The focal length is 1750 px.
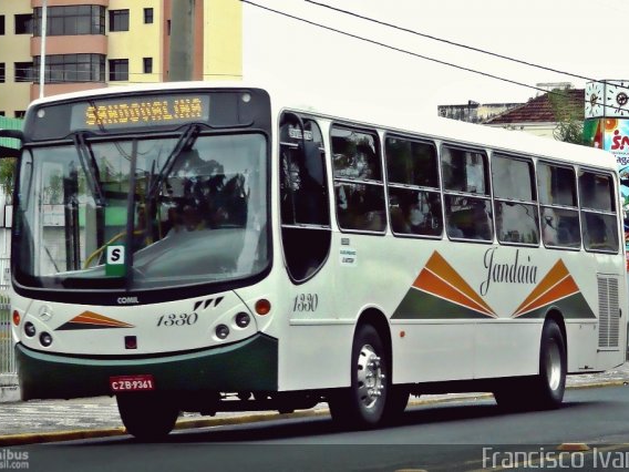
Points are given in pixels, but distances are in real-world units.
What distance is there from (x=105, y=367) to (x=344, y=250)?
2761 millimetres

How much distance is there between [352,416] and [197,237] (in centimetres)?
270

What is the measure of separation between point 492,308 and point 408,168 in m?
2.76

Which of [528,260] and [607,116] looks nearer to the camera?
[528,260]

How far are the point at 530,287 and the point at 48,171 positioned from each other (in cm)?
751

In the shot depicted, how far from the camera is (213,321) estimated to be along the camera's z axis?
1566cm

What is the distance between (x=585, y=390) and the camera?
28119 mm

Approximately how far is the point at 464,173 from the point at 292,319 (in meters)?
4.75

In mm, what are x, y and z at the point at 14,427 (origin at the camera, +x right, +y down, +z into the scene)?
(-3098, 1976, 18061)

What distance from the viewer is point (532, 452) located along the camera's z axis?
14.0m

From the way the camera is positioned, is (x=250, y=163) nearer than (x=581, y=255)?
Yes

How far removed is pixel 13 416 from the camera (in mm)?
20199

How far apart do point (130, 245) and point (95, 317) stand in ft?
2.40

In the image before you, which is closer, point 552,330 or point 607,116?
point 552,330

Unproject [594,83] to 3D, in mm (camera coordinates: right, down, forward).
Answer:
(6708, -3653, 41976)

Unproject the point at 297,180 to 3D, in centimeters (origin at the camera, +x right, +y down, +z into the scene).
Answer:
(-16, -53, 1644)

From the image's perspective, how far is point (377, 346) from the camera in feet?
58.5

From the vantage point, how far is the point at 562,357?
22.6 m

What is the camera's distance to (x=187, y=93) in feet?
54.0

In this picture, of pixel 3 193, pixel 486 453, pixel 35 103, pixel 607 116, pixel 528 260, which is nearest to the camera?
pixel 486 453

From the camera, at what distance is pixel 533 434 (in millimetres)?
16512

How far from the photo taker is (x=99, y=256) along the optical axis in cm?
1605

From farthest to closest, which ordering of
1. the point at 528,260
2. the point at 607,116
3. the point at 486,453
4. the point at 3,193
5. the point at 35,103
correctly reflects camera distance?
the point at 3,193, the point at 607,116, the point at 528,260, the point at 35,103, the point at 486,453
